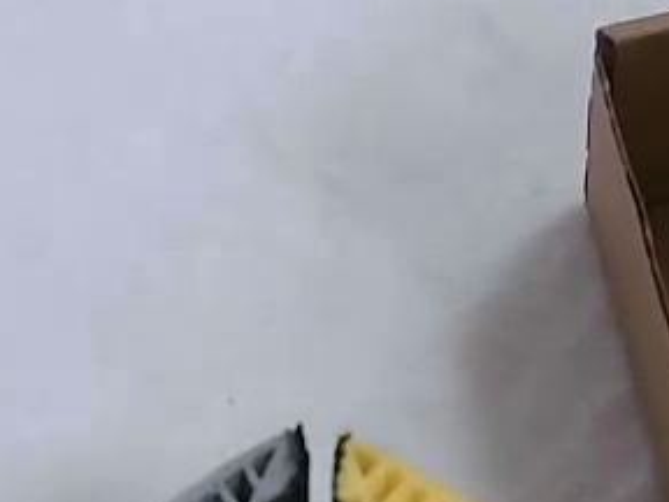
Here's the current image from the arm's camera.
Pixel <317, 426> lies at roughly 0.184 m from the camera.
The scene depth at pixel <651, 363> is 0.161 m.
The scene depth at pixel <8, 15> is 0.230 m.
From where the picture was taken, pixel <556, 196> is about 0.199 m away.
Looking through the camera, pixel <154, 3> is about 0.228 m away.
The camera is separated from pixel <354, 182> by 0.205 m.
Pixel <651, 363> lies at a distance from pixel <556, 196> of about 0.048 m.
